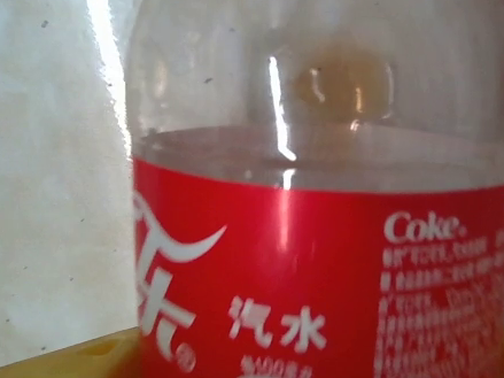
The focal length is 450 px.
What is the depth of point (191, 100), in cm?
10.4
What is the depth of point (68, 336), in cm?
11.8
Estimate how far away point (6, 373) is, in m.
0.071
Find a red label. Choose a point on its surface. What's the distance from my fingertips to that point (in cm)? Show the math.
Where the fingertips would meet: at (320, 349), depth ~ 9.3 cm
Red label: at (312, 317), depth ~ 5.5 cm
Forward = object depth - fingertip depth = 5.5 - 9.3 = -3.8 cm
Right of the fingertips ~ -0.1 cm
Down from the fingertips ~ -1.8 cm
Total distance = sqrt(forward**2 + right**2 + down**2) = sqrt((-3.8)**2 + (-0.1)**2 + (-1.8)**2) = 4.2 cm
